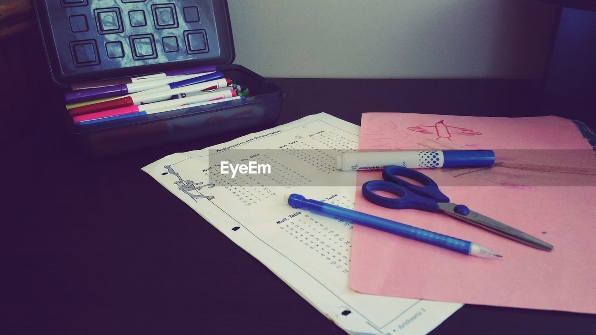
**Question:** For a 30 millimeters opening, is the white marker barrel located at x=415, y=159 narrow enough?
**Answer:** yes

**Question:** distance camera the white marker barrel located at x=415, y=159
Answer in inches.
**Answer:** 17.4 inches

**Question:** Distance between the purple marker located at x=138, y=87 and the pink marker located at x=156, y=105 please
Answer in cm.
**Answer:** 3.6 centimeters

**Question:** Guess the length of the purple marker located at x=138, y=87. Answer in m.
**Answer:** 0.140 meters

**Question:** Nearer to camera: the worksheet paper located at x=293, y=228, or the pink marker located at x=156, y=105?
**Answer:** the worksheet paper

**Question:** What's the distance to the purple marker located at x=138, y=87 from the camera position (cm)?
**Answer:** 51.9 centimeters

